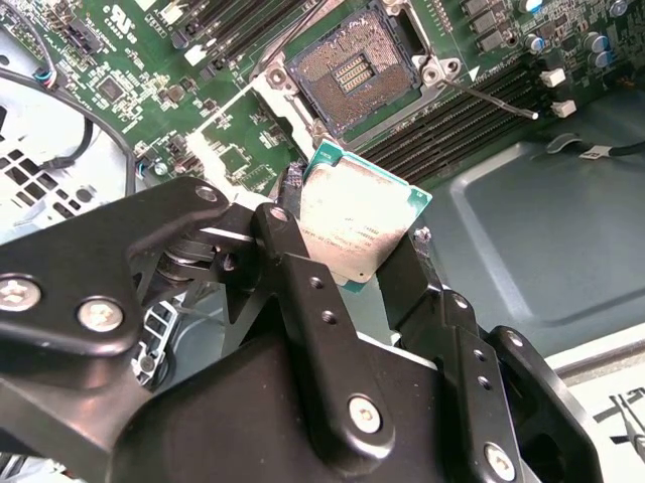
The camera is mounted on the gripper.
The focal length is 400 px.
Along the camera's viewing axis, the surface at (185, 355) is 30.6 cm out.
The surface at (33, 169) lies at a distance from the surface at (310, 442) of about 27.5 cm.
Along the camera's viewing axis, the surface at (446, 393) is 8.5 cm out.
